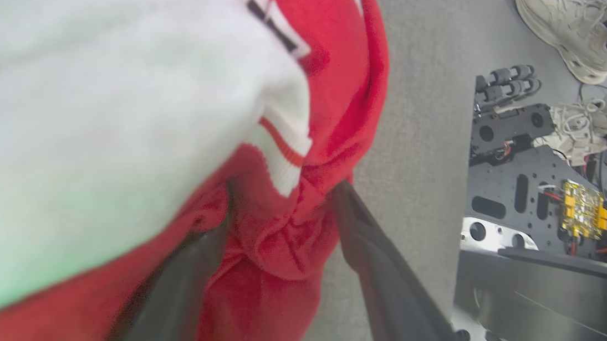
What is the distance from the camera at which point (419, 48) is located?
0.496 ft

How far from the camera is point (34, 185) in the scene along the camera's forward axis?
0.164 ft

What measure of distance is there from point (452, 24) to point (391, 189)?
0.363ft

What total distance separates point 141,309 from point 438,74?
0.170 meters

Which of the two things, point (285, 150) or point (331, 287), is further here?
point (331, 287)

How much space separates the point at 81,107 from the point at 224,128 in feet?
0.098

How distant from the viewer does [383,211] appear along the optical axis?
0.432ft

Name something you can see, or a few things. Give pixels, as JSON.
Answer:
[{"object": "garment", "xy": [330, 89]}]

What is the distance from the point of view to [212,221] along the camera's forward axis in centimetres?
8.2

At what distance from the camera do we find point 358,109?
10.1 centimetres

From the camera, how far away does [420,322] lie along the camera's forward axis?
57mm

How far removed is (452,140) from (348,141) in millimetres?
84

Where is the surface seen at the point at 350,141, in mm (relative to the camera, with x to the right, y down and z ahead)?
(17, -10, 99)

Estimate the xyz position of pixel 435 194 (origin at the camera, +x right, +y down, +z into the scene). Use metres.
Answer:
(0.069, 0.012, 0.143)

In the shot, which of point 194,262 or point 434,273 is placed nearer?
point 194,262

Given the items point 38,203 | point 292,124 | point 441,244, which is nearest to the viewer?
point 38,203

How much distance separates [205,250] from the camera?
0.247ft

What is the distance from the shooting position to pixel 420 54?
0.495ft
